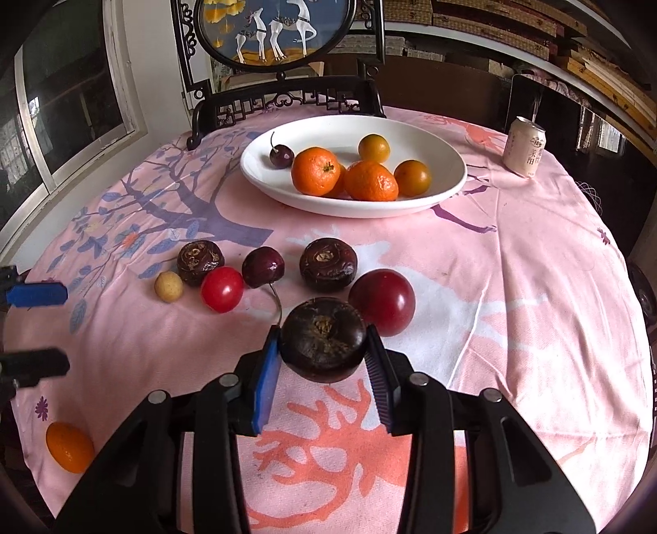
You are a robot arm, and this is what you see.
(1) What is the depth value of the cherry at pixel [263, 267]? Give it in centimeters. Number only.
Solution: 16.4
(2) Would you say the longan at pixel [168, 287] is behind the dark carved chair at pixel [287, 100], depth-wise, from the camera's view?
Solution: Nope.
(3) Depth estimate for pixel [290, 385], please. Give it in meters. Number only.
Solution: 0.131
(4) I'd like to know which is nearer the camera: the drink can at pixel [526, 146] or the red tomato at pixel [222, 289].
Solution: red tomato
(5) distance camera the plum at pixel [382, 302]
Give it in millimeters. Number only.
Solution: 132
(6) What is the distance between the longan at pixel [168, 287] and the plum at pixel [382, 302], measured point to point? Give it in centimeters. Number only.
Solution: 15.0
